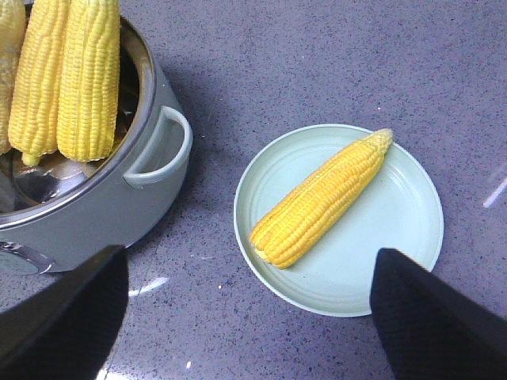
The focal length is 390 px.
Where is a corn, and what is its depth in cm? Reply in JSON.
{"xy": [289, 229], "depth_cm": 35.2}
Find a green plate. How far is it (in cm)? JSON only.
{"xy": [397, 213], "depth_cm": 38.9}
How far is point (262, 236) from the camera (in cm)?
35.5
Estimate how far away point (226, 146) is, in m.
0.45
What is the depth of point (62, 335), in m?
0.08
